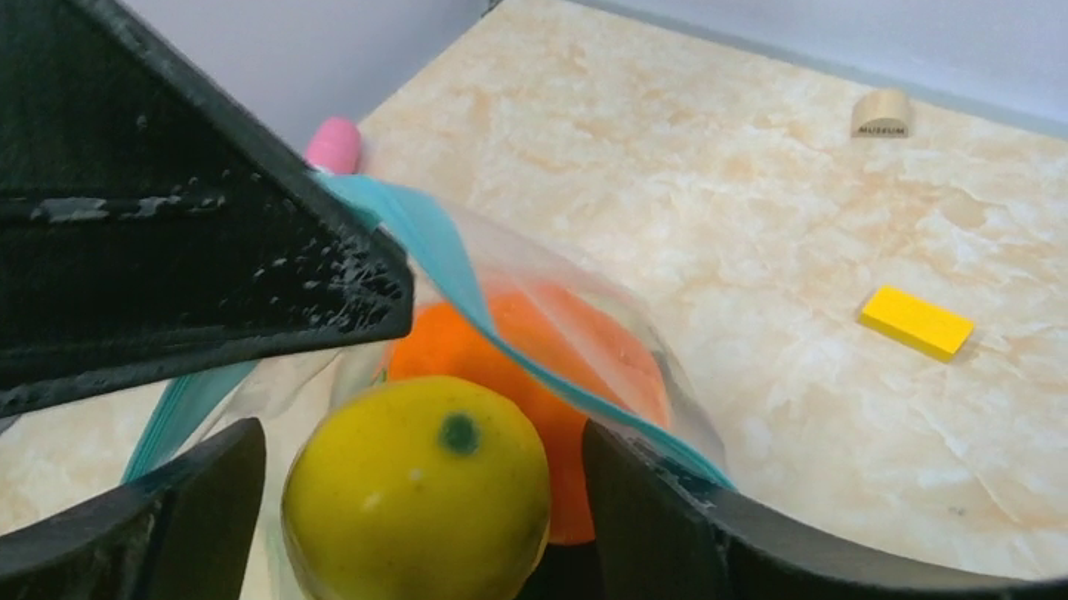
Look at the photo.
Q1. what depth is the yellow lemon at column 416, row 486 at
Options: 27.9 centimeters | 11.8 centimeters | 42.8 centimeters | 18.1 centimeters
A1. 11.8 centimeters

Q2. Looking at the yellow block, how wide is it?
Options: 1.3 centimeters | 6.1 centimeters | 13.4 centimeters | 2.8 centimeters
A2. 2.8 centimeters

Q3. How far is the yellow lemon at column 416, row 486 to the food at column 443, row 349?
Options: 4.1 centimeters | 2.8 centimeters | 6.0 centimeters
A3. 6.0 centimeters

